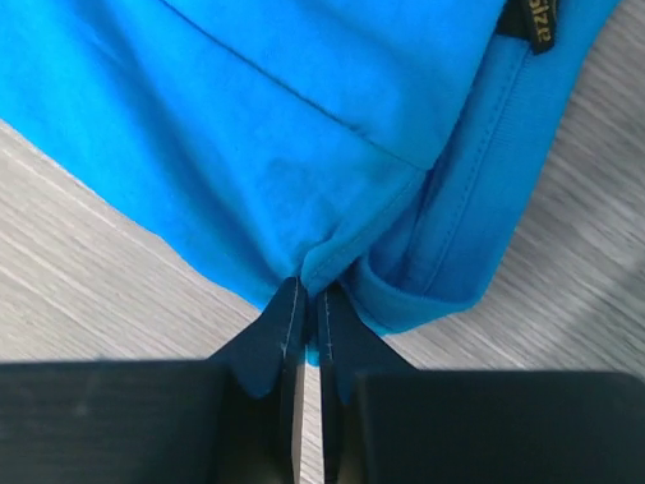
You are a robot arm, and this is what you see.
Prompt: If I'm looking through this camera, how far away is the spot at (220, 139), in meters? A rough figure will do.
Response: 0.14 m

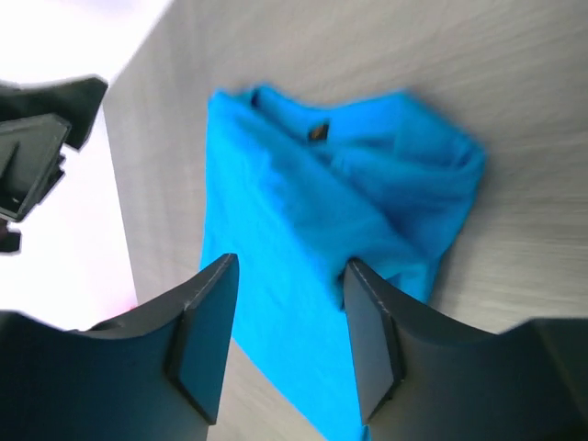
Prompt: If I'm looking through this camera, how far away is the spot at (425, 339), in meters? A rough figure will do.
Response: 0.06 m

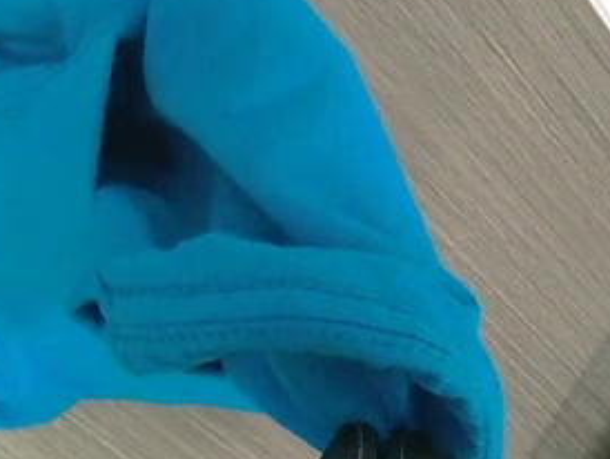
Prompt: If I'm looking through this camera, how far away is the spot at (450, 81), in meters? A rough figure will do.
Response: 0.39 m

